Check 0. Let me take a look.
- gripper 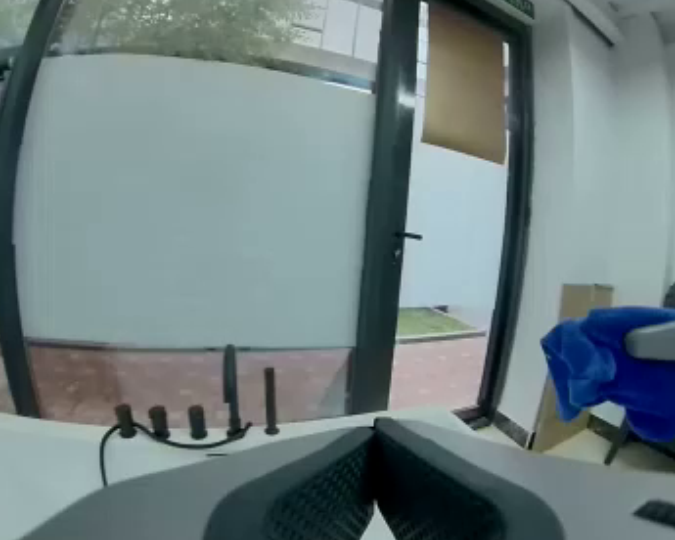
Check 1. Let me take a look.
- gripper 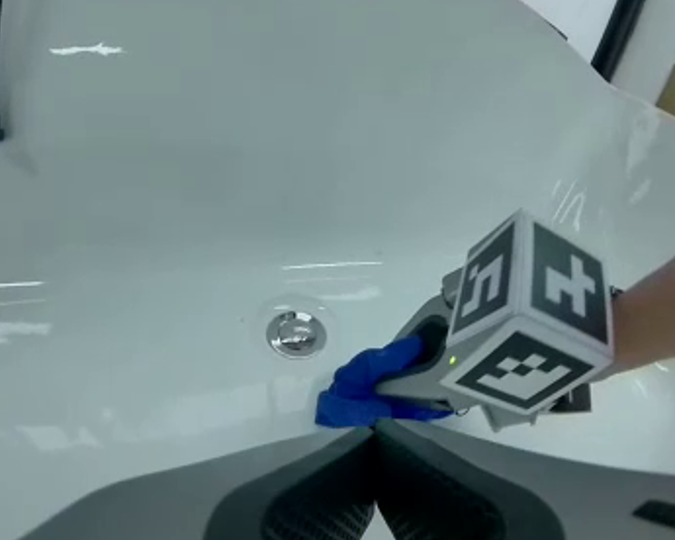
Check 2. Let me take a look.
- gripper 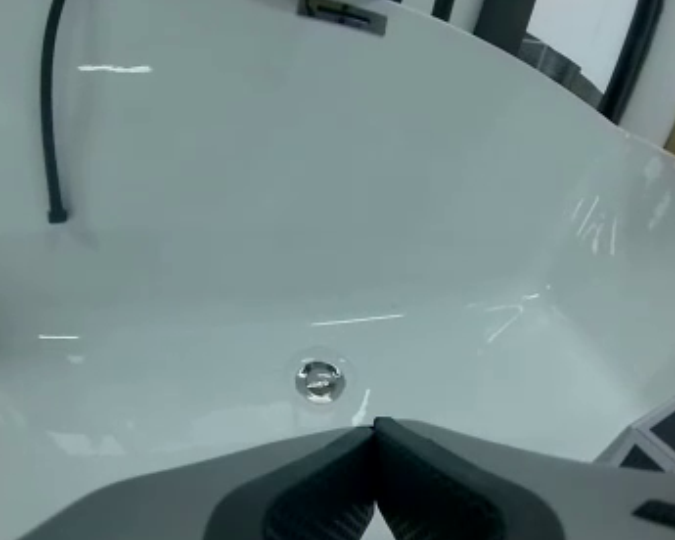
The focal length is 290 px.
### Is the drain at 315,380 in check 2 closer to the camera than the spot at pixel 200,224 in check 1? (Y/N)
N

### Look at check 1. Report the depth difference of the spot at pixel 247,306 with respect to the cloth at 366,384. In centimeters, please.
9.0 cm

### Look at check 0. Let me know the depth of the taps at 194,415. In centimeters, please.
64.4 cm

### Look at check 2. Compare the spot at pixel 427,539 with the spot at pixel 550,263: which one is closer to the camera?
the spot at pixel 427,539

